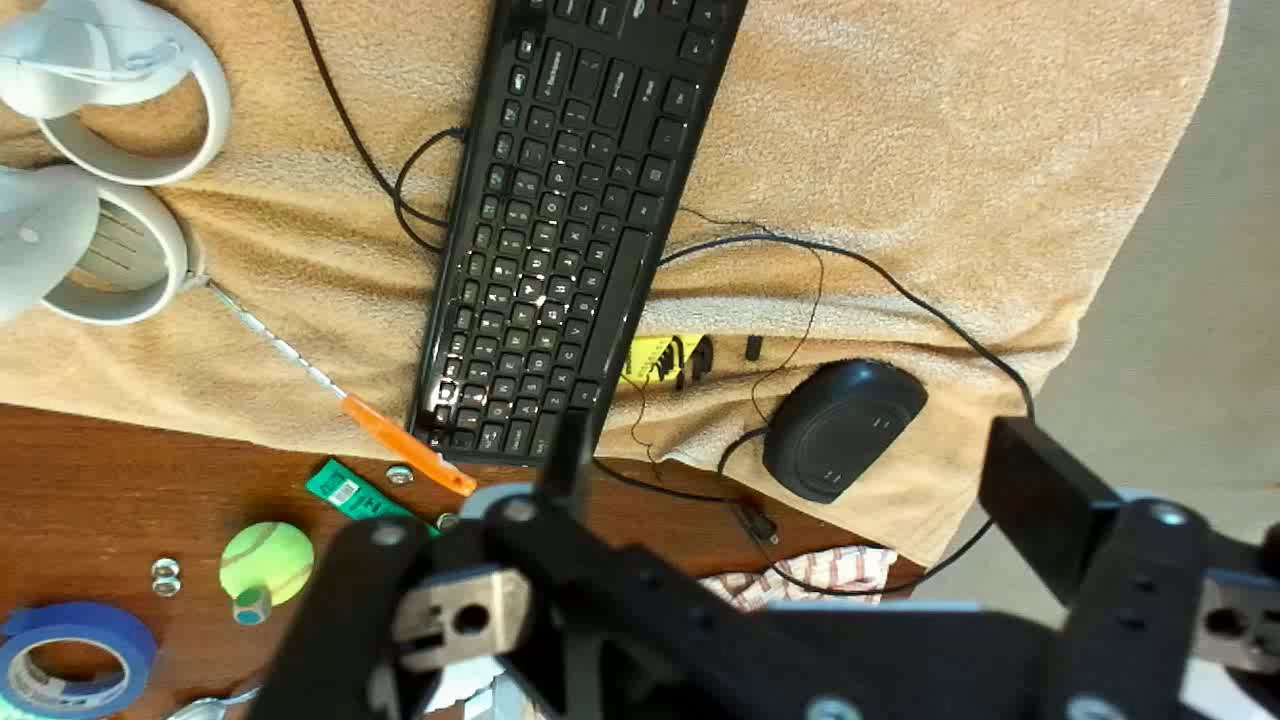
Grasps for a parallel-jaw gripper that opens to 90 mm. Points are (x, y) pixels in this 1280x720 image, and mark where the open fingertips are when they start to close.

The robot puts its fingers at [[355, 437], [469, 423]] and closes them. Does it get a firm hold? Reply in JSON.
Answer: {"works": true}

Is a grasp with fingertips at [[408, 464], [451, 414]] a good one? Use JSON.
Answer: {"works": true}

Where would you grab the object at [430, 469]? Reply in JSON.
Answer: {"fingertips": [[408, 468], [464, 418]]}

